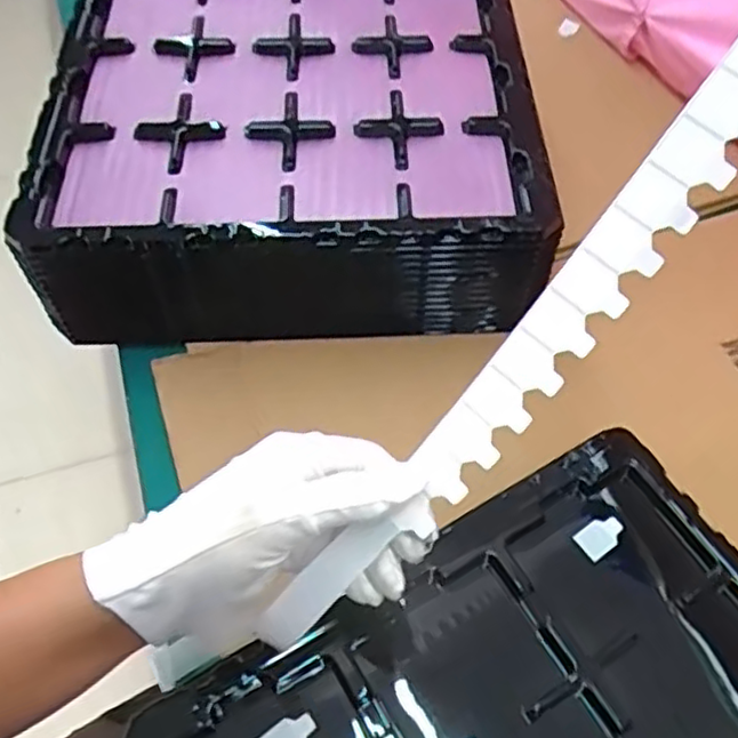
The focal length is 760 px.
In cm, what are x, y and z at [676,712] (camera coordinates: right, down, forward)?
(16.3, 18.2, 39.7)

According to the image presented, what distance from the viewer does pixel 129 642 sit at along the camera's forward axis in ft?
1.141

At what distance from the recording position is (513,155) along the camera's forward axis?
1.854ft

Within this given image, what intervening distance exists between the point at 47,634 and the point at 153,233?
28.3cm

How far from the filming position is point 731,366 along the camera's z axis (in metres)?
0.580

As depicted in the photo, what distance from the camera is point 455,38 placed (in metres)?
0.650

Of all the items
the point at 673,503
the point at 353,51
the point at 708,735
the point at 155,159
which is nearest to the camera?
the point at 708,735

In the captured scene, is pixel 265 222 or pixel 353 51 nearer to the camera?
pixel 265 222

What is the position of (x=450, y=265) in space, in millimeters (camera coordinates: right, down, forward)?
(59, -74, 544)

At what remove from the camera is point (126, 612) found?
0.324m

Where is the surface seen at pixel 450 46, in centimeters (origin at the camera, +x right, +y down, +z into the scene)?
(7.1, -27.8, 65.5)

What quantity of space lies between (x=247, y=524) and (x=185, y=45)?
0.484 meters

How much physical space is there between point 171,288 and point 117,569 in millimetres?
271

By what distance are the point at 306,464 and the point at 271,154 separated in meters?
0.321

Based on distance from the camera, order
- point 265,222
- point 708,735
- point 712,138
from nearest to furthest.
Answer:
point 712,138
point 708,735
point 265,222

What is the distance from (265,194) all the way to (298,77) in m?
0.148

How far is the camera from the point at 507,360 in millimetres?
322

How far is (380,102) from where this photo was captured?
60.1 cm

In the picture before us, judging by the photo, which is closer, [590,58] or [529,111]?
[529,111]

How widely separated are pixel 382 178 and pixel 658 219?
1.000ft

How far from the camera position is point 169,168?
0.576 metres

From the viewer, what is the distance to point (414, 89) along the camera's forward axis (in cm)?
61.7

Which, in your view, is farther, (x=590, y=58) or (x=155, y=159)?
(x=590, y=58)
